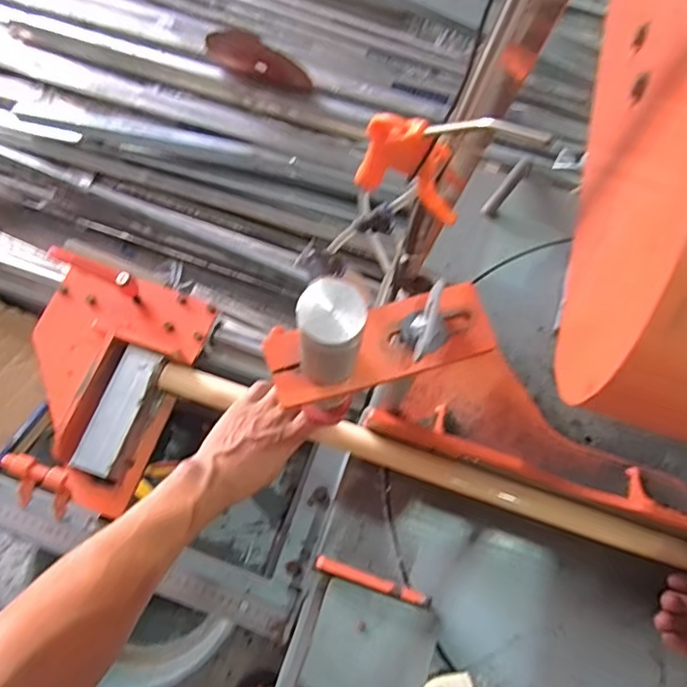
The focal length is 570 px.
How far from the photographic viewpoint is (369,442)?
57.2cm

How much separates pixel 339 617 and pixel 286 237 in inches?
40.31

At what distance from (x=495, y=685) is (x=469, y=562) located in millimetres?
105

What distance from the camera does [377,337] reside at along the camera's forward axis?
1.231 feet

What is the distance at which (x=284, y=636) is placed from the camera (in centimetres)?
55.5

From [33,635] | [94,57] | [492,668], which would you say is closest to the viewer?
[33,635]

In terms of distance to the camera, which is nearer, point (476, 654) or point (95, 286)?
point (476, 654)

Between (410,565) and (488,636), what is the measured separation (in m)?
0.096

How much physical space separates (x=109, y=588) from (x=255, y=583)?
25.1 cm

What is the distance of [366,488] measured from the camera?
576mm

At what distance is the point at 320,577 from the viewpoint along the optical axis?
536 mm

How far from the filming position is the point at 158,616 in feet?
3.798

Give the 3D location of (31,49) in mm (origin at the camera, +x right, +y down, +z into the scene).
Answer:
(-849, -799, 1536)

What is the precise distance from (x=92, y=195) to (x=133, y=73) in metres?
0.337

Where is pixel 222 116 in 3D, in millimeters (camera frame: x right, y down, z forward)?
(-311, -584, 1462)

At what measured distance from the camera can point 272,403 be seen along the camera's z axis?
557 mm

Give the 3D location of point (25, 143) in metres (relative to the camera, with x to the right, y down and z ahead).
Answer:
(-0.835, -0.524, 1.480)

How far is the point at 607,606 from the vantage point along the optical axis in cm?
54.8

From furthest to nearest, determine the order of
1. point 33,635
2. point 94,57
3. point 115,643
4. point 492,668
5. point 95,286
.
point 94,57
point 95,286
point 492,668
point 115,643
point 33,635

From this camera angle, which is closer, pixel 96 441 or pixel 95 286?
pixel 96 441

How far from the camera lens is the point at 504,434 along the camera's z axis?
59.3cm

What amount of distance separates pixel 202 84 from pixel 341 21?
42.4 cm
